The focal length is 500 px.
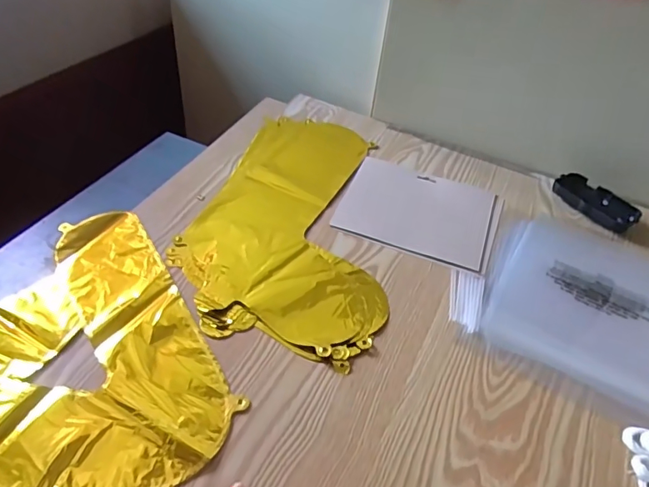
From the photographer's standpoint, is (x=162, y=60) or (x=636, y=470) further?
(x=162, y=60)

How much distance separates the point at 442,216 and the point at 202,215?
0.33m

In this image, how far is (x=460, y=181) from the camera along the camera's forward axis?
0.77 m

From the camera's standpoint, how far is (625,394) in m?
0.53

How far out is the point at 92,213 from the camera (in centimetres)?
67.6

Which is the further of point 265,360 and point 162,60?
point 162,60

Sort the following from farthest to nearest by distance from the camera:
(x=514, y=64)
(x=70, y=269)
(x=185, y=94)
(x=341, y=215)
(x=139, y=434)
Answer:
(x=185, y=94) > (x=514, y=64) > (x=341, y=215) > (x=70, y=269) > (x=139, y=434)

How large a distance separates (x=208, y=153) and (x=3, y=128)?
0.50 meters

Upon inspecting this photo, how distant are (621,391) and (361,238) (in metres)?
0.32

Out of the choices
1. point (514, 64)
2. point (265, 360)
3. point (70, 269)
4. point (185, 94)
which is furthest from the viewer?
point (185, 94)

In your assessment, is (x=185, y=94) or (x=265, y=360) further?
(x=185, y=94)

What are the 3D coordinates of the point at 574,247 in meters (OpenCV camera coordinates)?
(0.317, 0.005, 0.667)

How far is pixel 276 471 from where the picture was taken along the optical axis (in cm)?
42.9

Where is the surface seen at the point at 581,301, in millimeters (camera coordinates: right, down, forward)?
(296, 67, 607)

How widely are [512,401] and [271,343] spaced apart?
0.800ft

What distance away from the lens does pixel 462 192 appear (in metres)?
0.75

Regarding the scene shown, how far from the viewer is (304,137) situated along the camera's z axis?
80.6cm

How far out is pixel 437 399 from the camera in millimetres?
497

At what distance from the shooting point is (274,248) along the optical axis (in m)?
0.62

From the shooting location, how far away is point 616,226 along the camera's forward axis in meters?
0.71

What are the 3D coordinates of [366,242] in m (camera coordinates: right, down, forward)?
(0.053, -0.002, 0.651)

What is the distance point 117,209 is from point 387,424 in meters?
0.46

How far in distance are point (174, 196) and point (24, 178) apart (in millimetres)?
552
